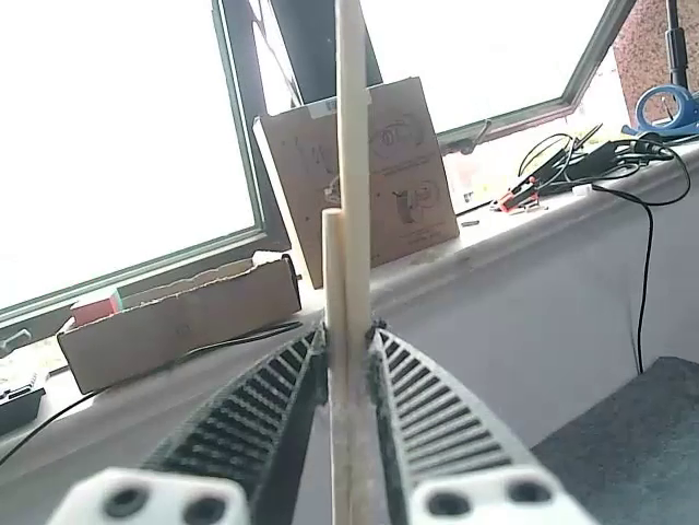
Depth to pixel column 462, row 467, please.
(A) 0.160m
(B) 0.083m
(B)
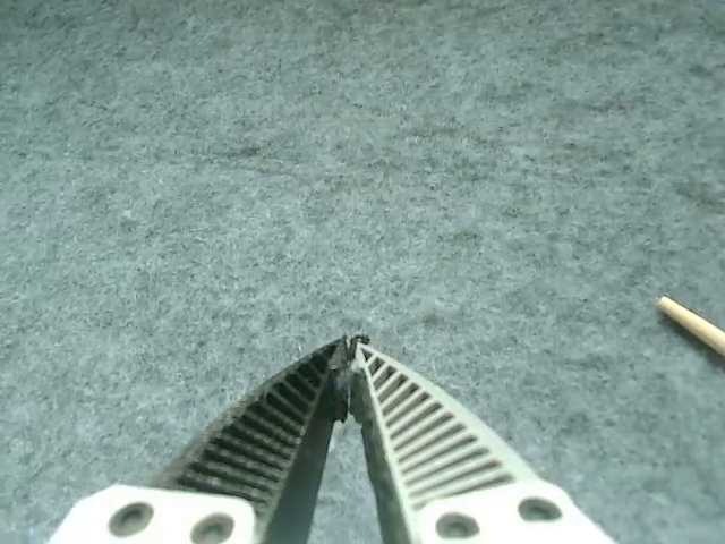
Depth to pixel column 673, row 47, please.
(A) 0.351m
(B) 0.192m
(B)
